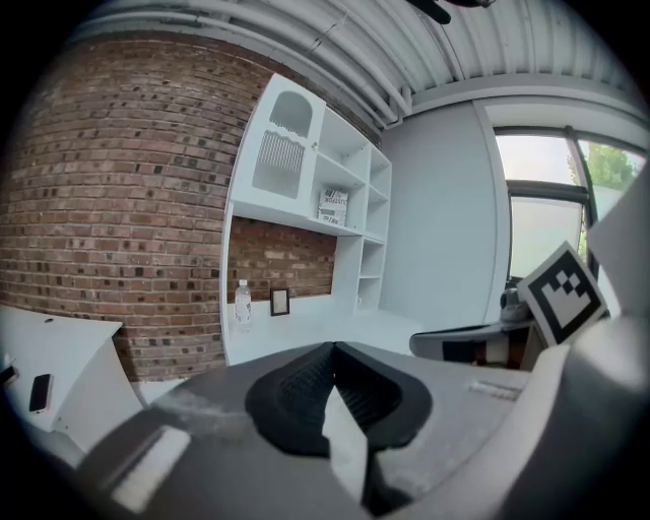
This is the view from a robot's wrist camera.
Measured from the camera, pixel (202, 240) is 0.604 m away.
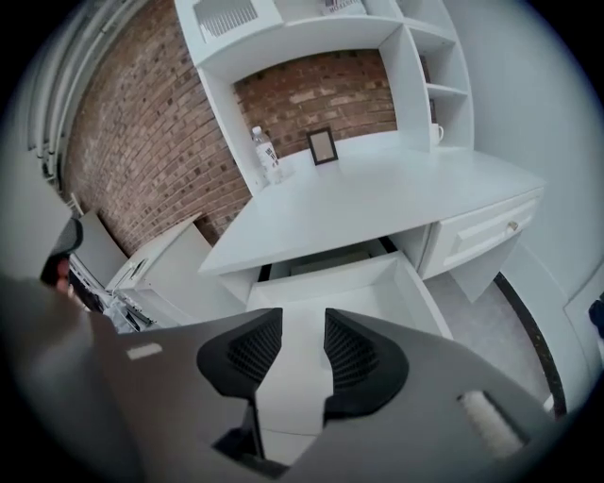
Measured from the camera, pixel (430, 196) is 0.188 m away.
